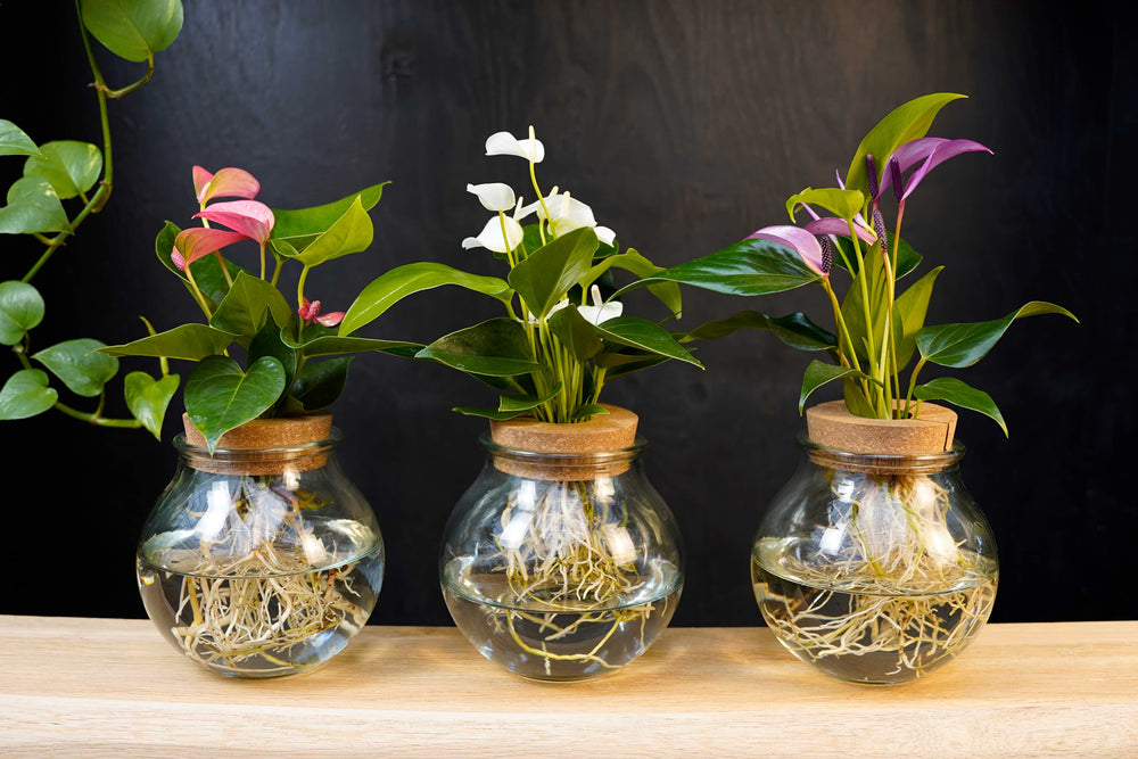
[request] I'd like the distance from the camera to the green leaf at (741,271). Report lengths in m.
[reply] 0.78 m from the camera.
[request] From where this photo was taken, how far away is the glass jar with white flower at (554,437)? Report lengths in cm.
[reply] Estimated at 80 cm.
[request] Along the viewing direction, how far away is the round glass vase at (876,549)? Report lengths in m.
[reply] It's 0.79 m away.
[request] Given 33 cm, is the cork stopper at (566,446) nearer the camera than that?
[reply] no
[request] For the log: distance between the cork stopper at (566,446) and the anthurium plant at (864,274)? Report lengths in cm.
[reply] 21 cm or so.
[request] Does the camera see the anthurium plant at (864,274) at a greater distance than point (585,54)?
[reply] no
